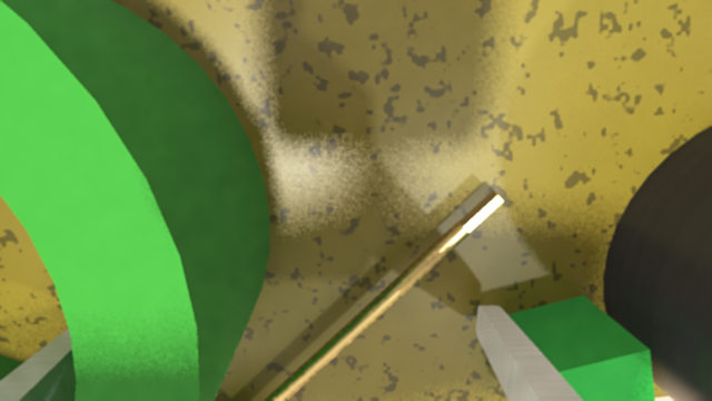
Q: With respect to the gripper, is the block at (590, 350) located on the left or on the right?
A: right
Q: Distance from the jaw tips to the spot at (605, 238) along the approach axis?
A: approximately 0.6 centimeters
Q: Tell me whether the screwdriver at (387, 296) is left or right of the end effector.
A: right
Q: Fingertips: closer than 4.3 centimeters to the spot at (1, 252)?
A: no
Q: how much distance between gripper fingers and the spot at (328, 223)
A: approximately 2.3 centimeters
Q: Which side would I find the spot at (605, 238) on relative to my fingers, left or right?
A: right
